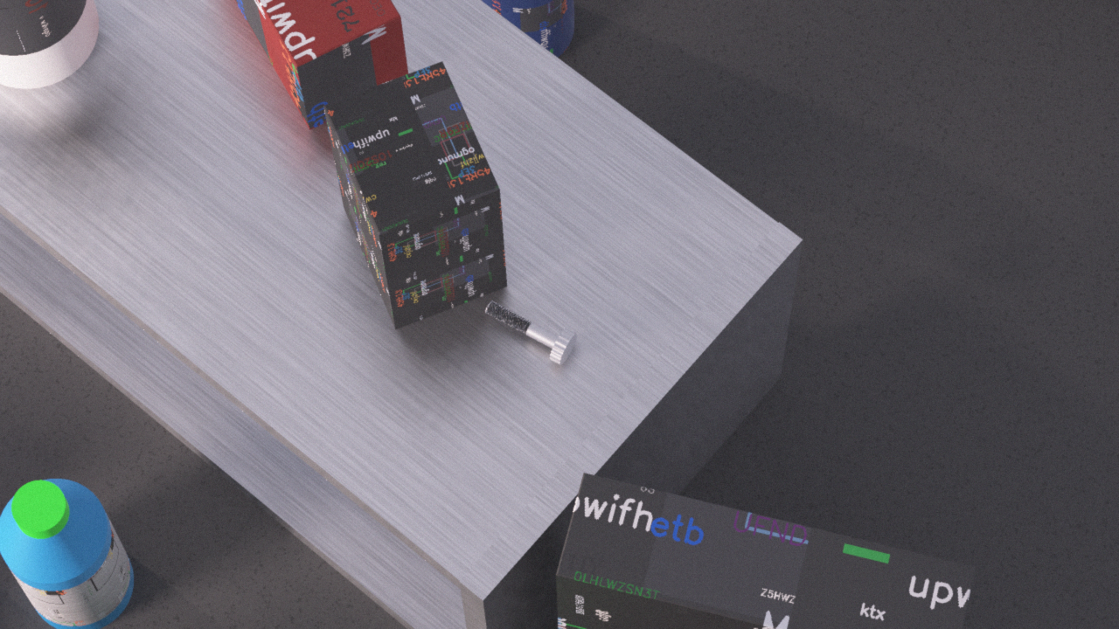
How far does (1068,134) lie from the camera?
6.020 feet

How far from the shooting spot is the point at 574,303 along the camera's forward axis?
1.57 metres

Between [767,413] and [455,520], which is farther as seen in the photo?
[767,413]

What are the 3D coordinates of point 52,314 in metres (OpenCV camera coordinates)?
(-0.311, 0.000, 1.780)

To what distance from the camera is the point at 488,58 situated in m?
1.62

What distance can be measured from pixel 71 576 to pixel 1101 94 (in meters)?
0.72

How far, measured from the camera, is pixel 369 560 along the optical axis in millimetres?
1717

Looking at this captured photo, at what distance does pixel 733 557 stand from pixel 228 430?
16.78 inches

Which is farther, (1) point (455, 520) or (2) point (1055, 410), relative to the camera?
(2) point (1055, 410)

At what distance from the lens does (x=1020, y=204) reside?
181.7 centimetres

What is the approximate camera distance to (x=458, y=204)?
4.763 ft

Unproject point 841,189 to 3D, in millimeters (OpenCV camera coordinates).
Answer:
(177, -79, 1823)

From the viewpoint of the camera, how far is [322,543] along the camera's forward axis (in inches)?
67.78

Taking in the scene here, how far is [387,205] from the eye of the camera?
1.45 metres

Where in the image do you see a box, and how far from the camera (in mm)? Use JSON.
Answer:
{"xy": [419, 194], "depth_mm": 1454}

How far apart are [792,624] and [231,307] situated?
1.187 feet

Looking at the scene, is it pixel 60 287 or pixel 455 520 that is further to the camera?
pixel 60 287

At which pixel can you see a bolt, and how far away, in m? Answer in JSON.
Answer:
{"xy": [537, 332], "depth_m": 1.548}

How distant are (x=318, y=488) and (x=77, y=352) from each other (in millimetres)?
177
